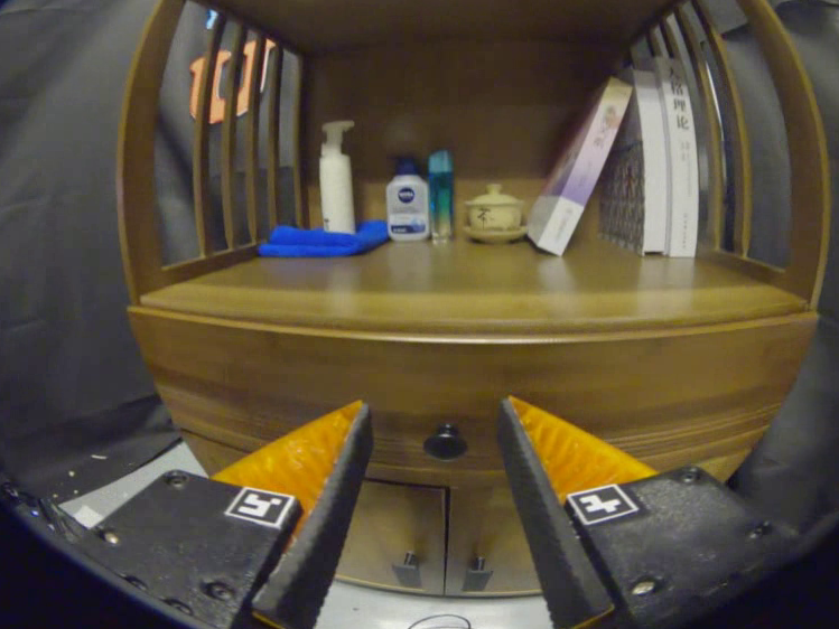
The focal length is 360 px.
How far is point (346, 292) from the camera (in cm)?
26.3
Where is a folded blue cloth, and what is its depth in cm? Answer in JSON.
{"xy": [323, 240], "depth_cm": 41.3}
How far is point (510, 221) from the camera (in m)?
0.449
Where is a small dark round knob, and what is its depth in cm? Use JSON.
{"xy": [445, 442], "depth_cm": 18.5}
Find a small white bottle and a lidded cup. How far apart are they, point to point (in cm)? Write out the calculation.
Small white bottle: at (408, 207), depth ≈ 50.0 cm
Lidded cup: at (494, 213), depth ≈ 44.3 cm
Offset across the image ≈ 11.3 cm
Depth offset = 50.0 - 44.3 = 5.7 cm
Total distance = √(offset across the image² + depth offset²) = √(11.3² + 5.7²) = 12.7 cm
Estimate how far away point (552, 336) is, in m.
0.182
